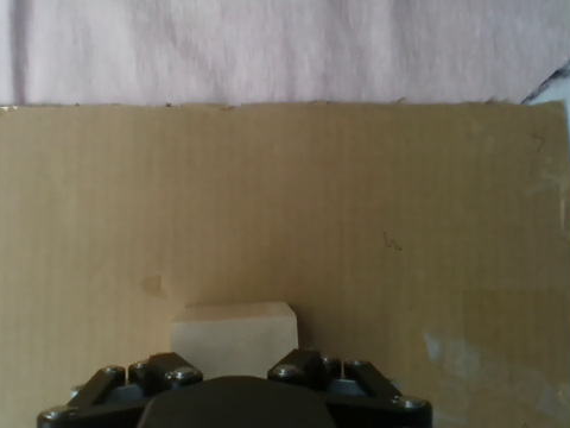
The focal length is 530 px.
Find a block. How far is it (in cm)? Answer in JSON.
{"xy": [234, 338], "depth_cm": 24.4}
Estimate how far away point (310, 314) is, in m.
0.30
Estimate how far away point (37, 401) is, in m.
0.30
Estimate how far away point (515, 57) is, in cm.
32.2
